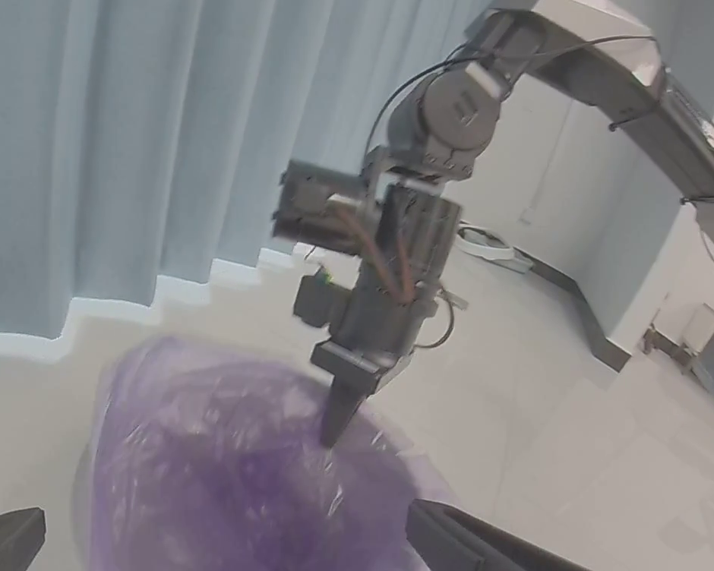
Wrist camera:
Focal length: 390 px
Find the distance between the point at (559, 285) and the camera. 101.8 in
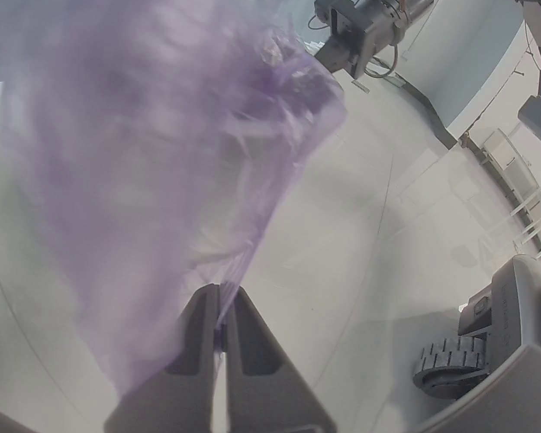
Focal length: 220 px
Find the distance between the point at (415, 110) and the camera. 61.7 in
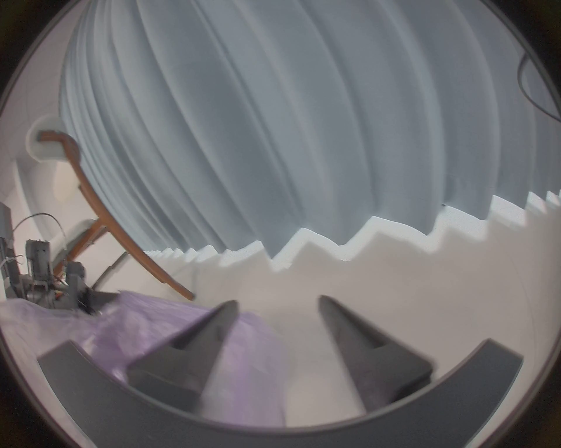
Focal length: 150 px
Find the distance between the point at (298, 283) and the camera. 13.2 in
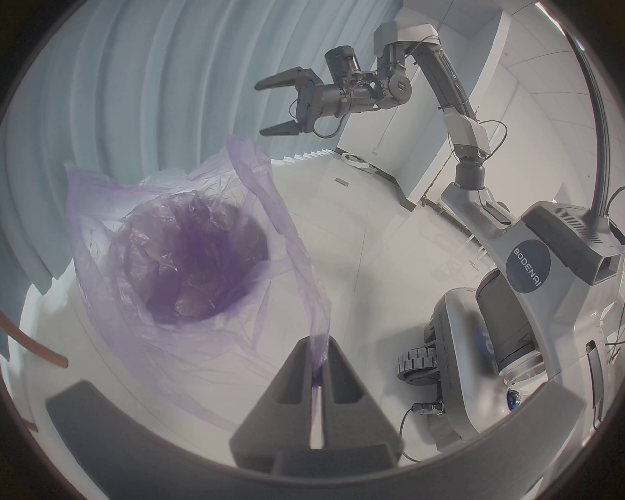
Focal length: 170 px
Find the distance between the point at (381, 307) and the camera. 20.5 in
